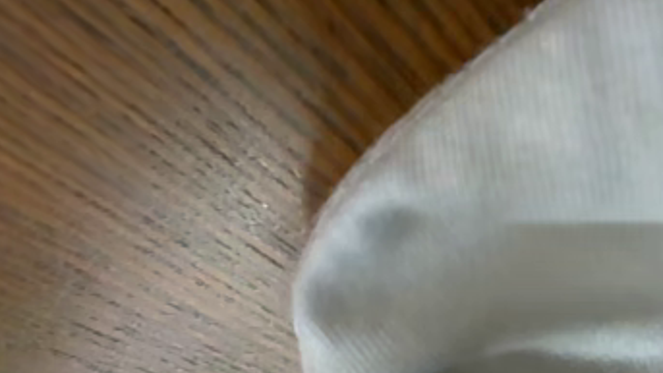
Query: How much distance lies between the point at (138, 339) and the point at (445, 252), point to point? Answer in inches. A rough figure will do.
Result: My estimate is 2 inches.
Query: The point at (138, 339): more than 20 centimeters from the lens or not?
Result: no
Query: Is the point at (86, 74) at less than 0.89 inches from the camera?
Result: no
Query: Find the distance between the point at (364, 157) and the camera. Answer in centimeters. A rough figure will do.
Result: Around 6 centimeters.
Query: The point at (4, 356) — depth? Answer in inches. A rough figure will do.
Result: The camera is 4 inches from the point at (4, 356).
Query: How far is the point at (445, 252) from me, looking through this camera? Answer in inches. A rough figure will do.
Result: The point at (445, 252) sits about 3 inches away.
